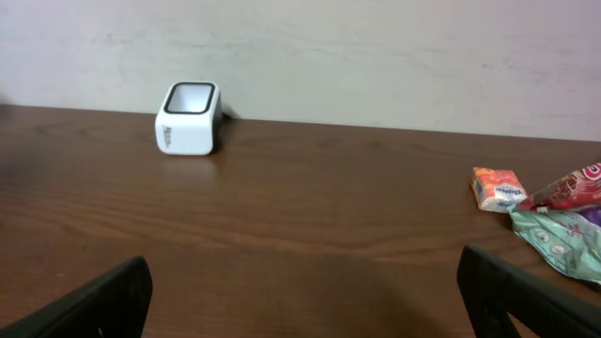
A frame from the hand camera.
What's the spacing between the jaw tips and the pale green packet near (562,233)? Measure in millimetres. approx. 360 mm
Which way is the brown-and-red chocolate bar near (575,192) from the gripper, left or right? right
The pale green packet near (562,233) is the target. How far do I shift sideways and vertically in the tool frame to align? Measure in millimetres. right 278 mm / down 124 mm
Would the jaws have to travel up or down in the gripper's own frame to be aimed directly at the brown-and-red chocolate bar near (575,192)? down
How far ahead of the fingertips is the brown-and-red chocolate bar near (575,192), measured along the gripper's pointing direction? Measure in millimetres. approx. 201 mm
